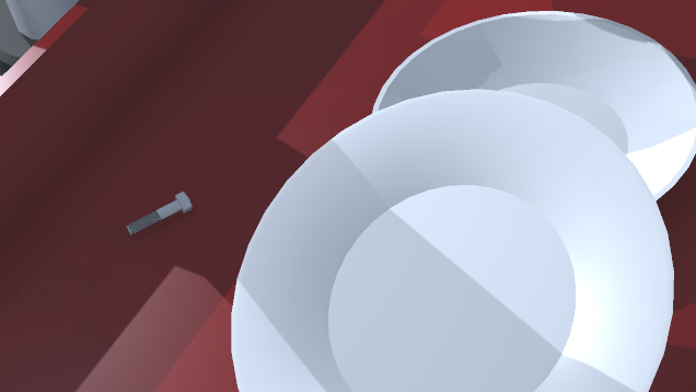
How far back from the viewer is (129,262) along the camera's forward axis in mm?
670

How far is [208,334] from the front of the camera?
2.063 ft

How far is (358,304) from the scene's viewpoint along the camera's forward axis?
601mm

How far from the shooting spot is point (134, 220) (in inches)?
27.17

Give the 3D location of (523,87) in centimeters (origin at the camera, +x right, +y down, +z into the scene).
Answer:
(9.7, -6.0, 71.2)

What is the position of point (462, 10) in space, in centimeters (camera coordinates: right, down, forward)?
(6.8, -11.1, 77.2)

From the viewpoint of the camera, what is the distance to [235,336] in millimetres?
604

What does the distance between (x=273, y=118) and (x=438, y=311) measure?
0.19m

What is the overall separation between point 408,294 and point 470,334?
0.04m

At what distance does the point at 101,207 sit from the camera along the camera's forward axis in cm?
70.1

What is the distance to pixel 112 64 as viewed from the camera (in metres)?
0.73

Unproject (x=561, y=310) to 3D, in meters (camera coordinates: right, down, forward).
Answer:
(0.094, 0.050, 0.563)

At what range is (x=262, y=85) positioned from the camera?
2.464 feet

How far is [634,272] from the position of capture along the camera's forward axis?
21.58 inches
